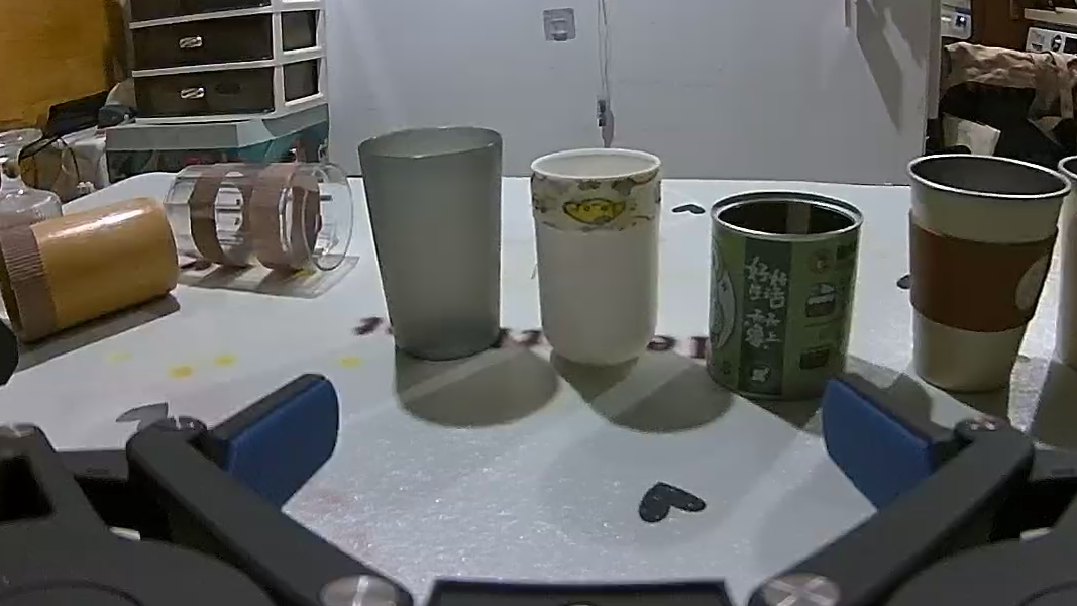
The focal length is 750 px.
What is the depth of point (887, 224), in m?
0.569
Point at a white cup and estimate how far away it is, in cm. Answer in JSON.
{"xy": [596, 201], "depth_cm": 33.8}
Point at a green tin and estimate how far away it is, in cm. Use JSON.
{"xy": [780, 247], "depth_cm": 31.4}
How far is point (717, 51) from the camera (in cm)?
126.8
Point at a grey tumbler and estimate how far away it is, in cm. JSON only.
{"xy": [432, 183], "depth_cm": 35.6}
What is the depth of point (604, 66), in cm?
130.9
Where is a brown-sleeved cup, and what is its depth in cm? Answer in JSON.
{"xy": [68, 270], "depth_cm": 37.7}
